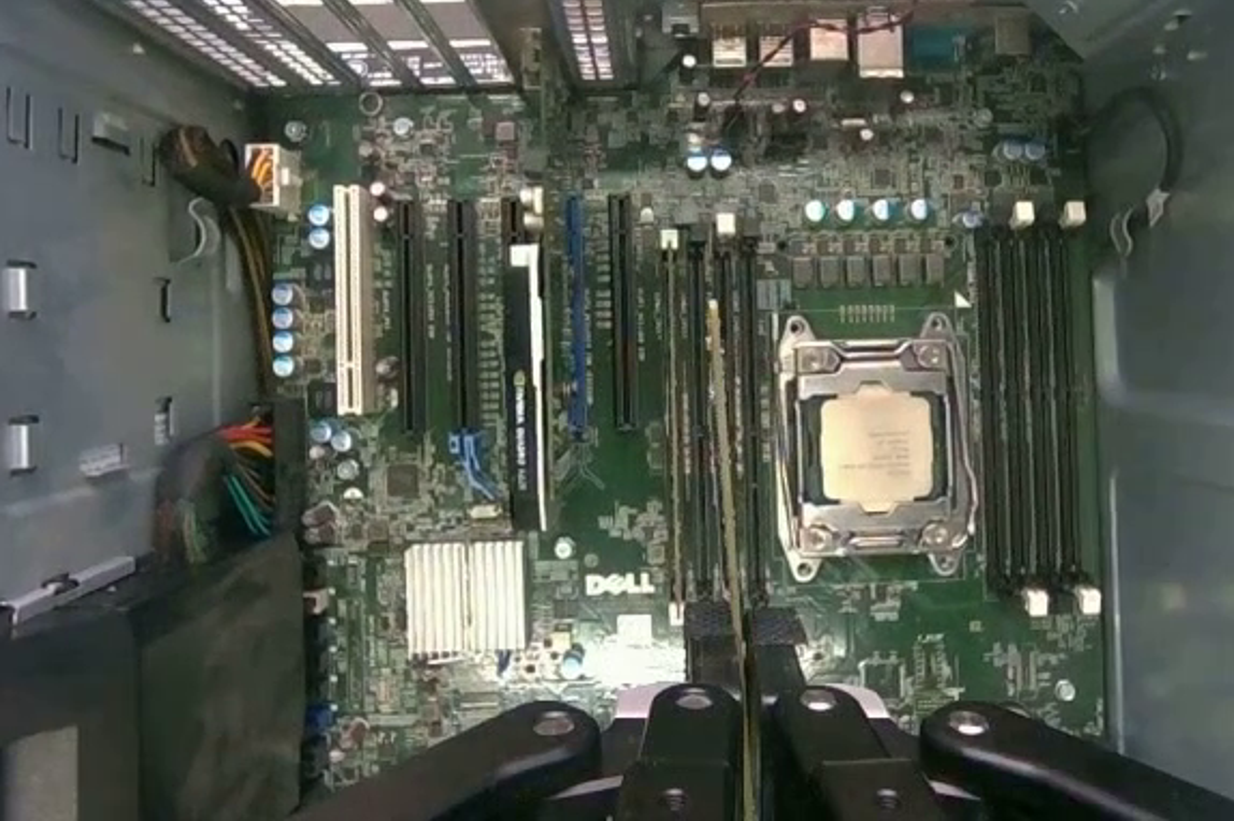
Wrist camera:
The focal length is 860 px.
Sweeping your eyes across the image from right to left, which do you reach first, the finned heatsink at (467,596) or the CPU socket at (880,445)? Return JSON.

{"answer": "the CPU socket"}

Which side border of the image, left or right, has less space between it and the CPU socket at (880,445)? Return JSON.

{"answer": "right"}

